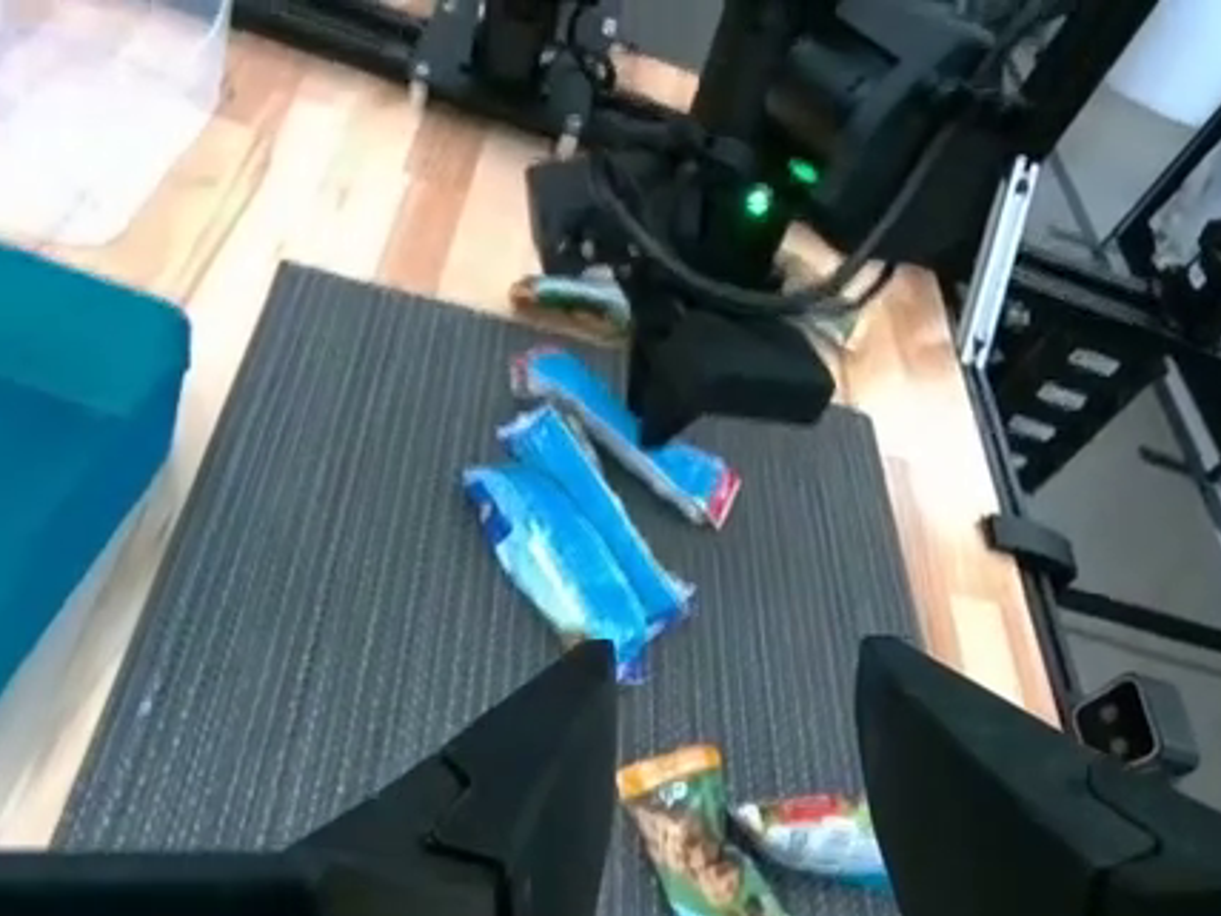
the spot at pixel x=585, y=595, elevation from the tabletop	2.2 cm
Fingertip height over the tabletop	25.7 cm
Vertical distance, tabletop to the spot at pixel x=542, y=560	1.9 cm
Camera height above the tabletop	34.5 cm
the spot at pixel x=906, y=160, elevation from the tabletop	22.2 cm
